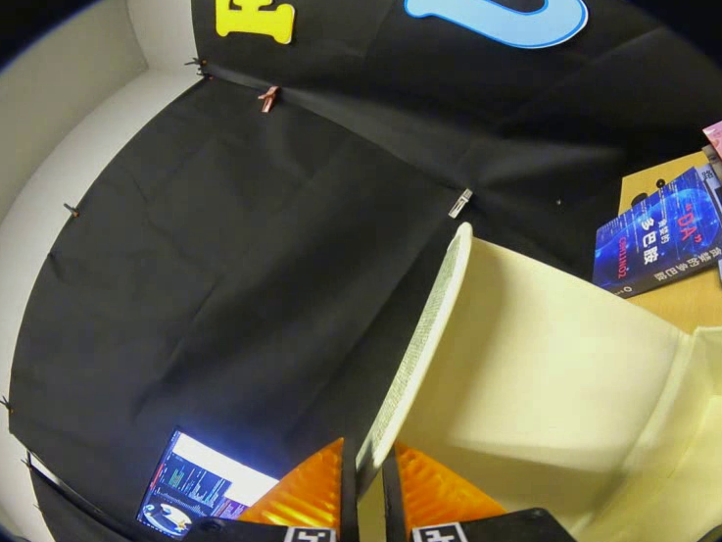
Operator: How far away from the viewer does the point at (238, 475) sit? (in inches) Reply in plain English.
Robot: In camera coordinates, the point at (238, 475) has a depth of 21.5 inches.
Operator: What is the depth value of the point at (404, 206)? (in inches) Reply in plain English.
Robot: The depth at the point at (404, 206) is 34.2 inches.
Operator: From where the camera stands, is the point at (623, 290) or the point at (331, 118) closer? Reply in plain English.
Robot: Of the point at (623, 290) and the point at (331, 118), the camera is closer to the point at (623, 290).
